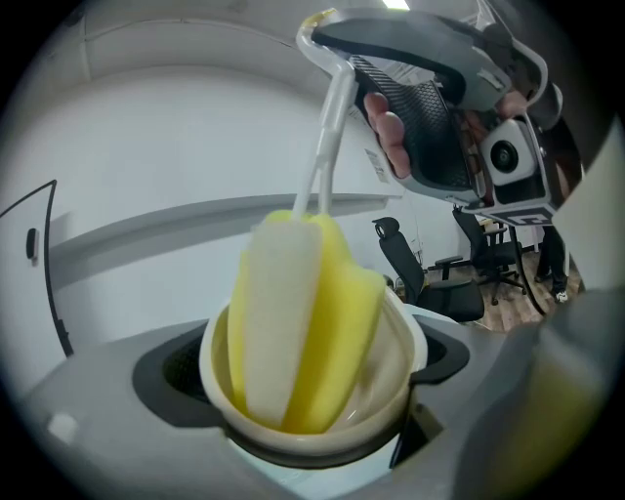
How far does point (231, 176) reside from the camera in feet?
2.605

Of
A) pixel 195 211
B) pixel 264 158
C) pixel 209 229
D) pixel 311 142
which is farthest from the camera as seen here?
pixel 311 142

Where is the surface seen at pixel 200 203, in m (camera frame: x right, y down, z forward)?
(-0.611, -0.229, 0.665)

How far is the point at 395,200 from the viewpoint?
2506 millimetres

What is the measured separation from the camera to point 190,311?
2.083 ft

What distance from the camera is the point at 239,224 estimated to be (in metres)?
0.923

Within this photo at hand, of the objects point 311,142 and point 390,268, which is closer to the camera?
point 311,142

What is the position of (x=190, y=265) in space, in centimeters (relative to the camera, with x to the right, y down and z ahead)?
(-70.1, 10.9, 69.4)

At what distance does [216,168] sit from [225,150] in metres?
0.168

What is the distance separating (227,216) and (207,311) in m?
0.598

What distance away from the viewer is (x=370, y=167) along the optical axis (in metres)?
2.018

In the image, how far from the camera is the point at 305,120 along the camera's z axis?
4.517 feet

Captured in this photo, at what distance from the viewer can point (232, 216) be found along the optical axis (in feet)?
2.971

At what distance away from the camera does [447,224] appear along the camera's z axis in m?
2.158

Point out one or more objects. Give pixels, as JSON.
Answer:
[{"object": "cream cup", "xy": [312, 444]}]

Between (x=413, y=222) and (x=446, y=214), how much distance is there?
66.9 centimetres

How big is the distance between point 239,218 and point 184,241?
38.1cm

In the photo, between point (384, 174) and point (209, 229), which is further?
point (384, 174)
